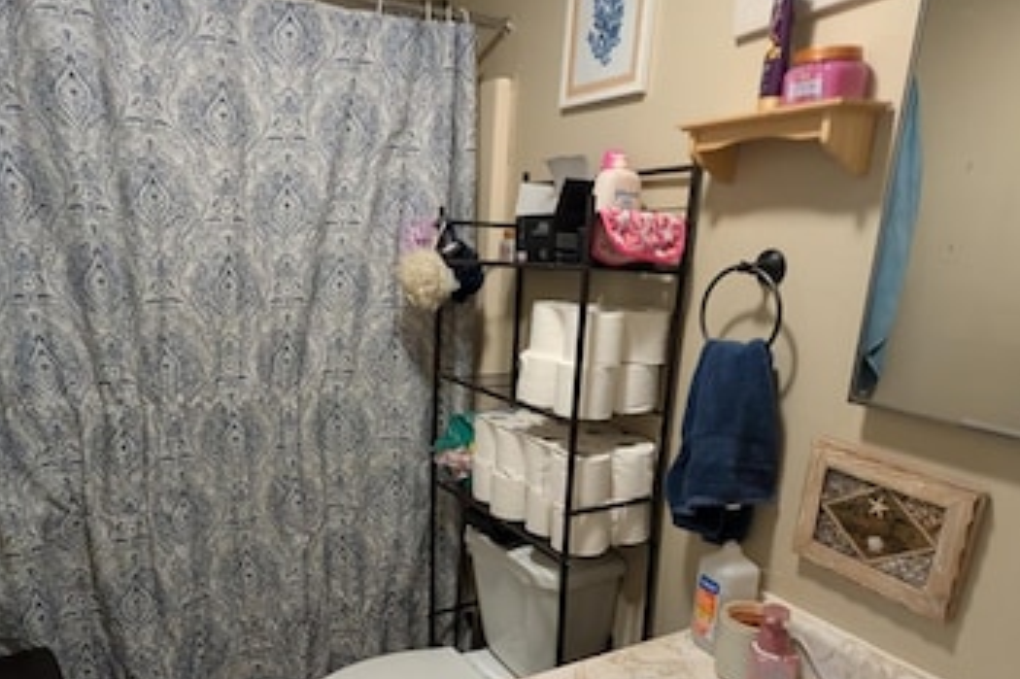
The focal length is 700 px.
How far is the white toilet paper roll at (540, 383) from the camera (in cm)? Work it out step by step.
Edge pixels: (541, 351), (533, 408)
True size ≈ 11.3 cm
Apparent size = √((541 − 533)² + (408 − 351)²) = 58 px
Distance from the camera = focal length × true size ÷ apparent size = 700 × 11.3 ÷ 58 = 136.4 cm
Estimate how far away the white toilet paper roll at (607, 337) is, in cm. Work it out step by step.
Edge pixels: (607, 308), (605, 366)
True size ≈ 10.6 cm
Apparent size = √((607 − 605)² + (366 − 308)²) = 58 px
Distance from the camera = focal length × true size ÷ apparent size = 700 × 10.6 ÷ 58 = 127.9 cm
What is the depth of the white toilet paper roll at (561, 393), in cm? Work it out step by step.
Edge pixels: (566, 361), (560, 417)
True size ≈ 10.8 cm
Apparent size = √((566 − 560)² + (417 − 361)²) = 56 px
Distance from the camera = focal length × true size ÷ apparent size = 700 × 10.8 ÷ 56 = 135.0 cm
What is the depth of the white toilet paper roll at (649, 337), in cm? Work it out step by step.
Edge pixels: (647, 309), (647, 364)
True size ≈ 10.6 cm
Apparent size = 364 − 309 = 55 px
Distance from the camera = focal length × true size ÷ apparent size = 700 × 10.6 ÷ 55 = 134.9 cm
